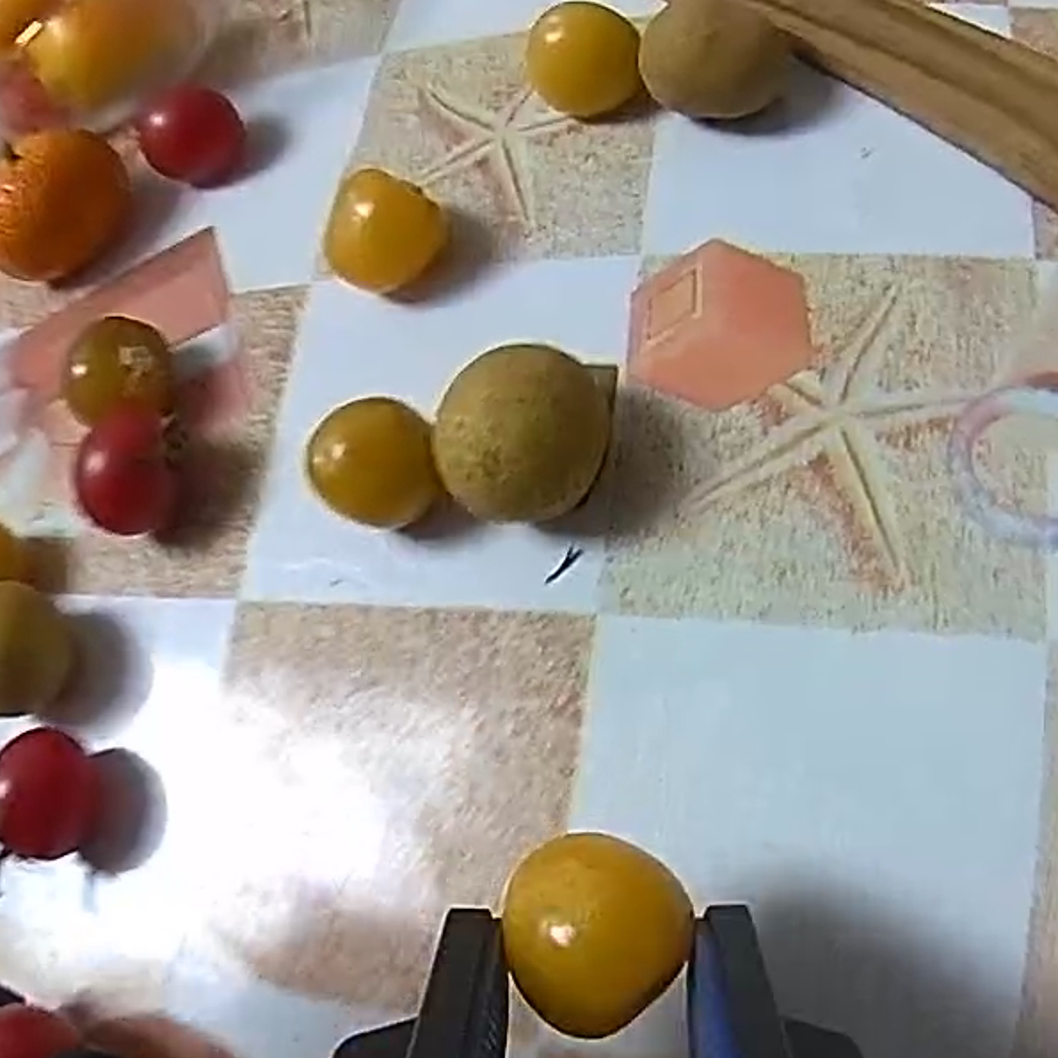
If we cropped this photo down to only its right half, would the red tomato near (22,1042) still be in it?

no

If a visual-servo error is the red tomato near (22,1042)'s pixel position minus the yellow cherry tomato near (598,934)'s, does the x part of that error point left or right?

left

